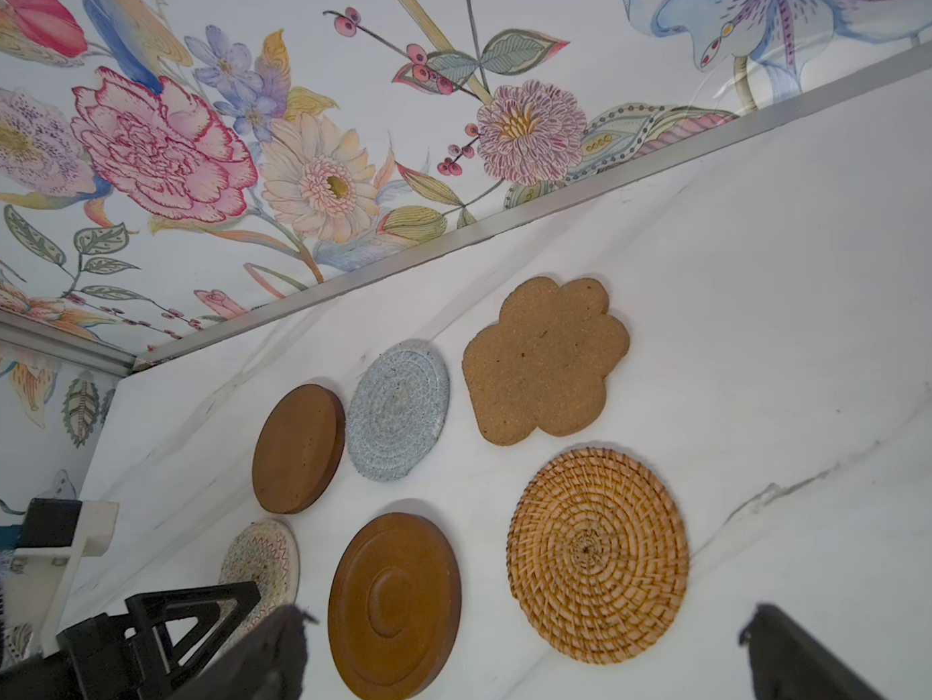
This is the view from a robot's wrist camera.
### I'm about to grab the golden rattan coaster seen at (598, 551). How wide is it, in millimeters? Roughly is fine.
approx. 105 millimetres

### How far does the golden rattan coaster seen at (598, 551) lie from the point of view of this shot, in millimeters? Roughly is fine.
approx. 252 millimetres

